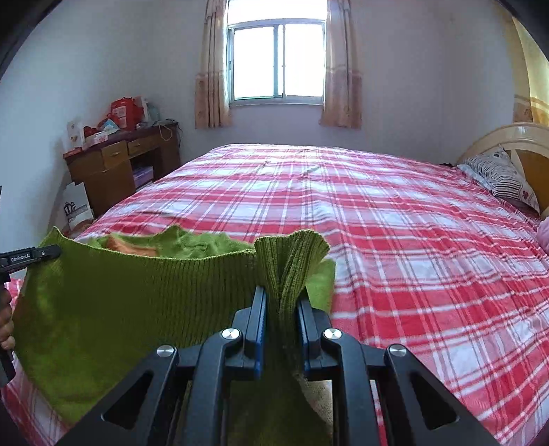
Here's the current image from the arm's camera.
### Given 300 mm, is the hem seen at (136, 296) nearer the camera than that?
yep

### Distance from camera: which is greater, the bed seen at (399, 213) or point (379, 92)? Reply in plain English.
Point (379, 92) is deeper.

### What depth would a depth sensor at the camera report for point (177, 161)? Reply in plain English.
Roughly 2152 mm from the viewpoint.

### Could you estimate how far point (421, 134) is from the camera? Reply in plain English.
Approximately 1650 mm.

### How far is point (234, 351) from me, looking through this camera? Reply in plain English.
Point (234, 351) sits about 69 mm away.

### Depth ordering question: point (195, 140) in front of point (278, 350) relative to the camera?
nope

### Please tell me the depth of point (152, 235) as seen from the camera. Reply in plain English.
Approximately 343 mm.

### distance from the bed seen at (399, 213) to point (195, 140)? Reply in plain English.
Around 2207 mm.

